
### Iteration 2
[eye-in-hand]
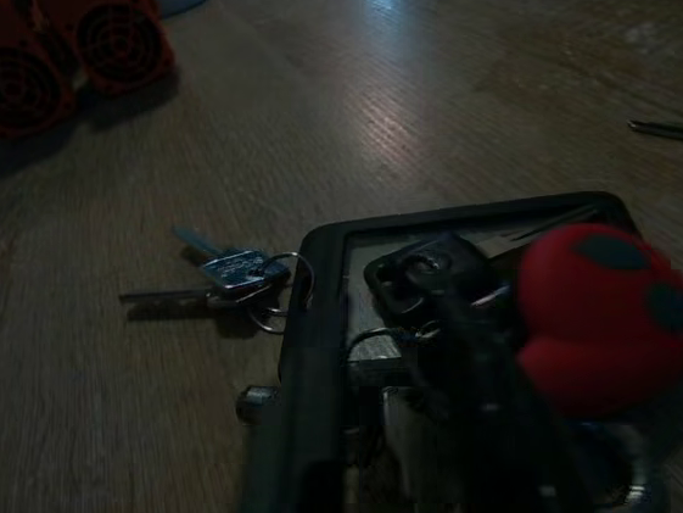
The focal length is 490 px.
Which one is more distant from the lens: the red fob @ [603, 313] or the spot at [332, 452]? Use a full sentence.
Between the red fob @ [603, 313] and the spot at [332, 452], the more distant from the lens is the red fob @ [603, 313].

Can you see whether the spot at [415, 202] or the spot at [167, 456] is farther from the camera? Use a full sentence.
Between the spot at [415, 202] and the spot at [167, 456], the one lying at greater depth is the spot at [415, 202].

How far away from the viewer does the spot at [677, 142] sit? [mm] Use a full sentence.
The camera's distance to the spot at [677, 142] comes out to 183 millimeters.


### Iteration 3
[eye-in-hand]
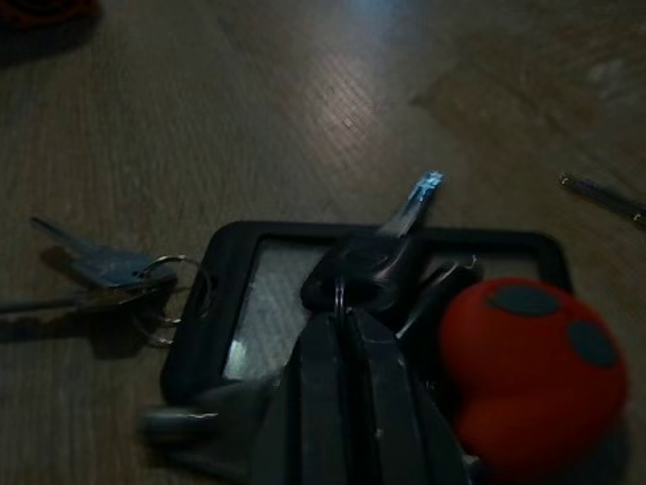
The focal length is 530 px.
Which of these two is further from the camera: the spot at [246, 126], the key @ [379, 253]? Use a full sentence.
Between the spot at [246, 126] and the key @ [379, 253], the one lying at greater depth is the spot at [246, 126].

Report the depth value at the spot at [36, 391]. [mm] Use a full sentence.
In this image, the depth of the spot at [36, 391] is roughly 143 millimeters.


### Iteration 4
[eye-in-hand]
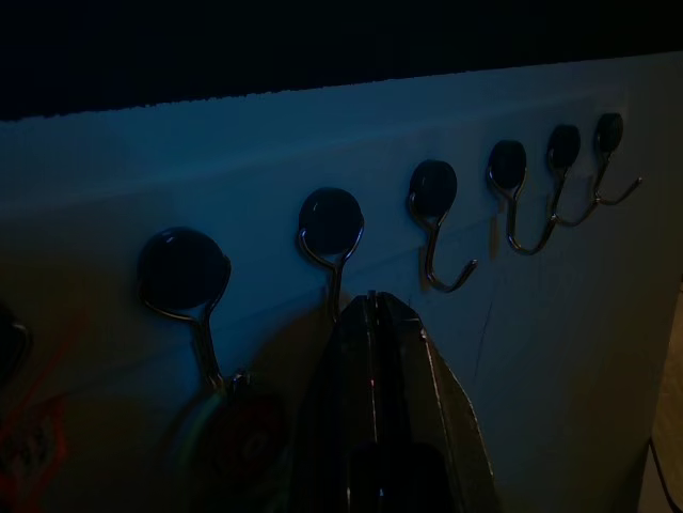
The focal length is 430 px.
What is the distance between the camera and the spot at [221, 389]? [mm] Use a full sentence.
Relative to the camera, the spot at [221, 389] sits at a depth of 100 millimeters.

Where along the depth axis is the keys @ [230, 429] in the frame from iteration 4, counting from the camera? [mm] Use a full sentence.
The keys @ [230, 429] in the frame from iteration 4 sits 102 millimeters from the camera.

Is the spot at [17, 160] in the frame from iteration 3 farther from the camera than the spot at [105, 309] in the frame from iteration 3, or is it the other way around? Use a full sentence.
Checking the spot at [17, 160] in the frame from iteration 3 against the spot at [105, 309] in the frame from iteration 3, the farther from the camera turns out to be the spot at [17, 160] in the frame from iteration 3.

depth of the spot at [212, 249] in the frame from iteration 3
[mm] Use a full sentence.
From where the picture was taken, the spot at [212, 249] in the frame from iteration 3 is about 178 millimeters away.

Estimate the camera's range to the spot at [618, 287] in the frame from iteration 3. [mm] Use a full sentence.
The estimated depth of the spot at [618, 287] in the frame from iteration 3 from the camera is 163 millimeters.

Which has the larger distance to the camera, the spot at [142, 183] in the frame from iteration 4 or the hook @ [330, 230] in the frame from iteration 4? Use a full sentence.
Seen from the camera, of the spot at [142, 183] in the frame from iteration 4 and the hook @ [330, 230] in the frame from iteration 4 the further one is the hook @ [330, 230] in the frame from iteration 4.

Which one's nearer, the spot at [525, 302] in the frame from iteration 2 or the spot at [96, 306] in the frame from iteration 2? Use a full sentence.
Measured from the camera, the closer of the spot at [525, 302] in the frame from iteration 2 and the spot at [96, 306] in the frame from iteration 2 is the spot at [525, 302] in the frame from iteration 2.

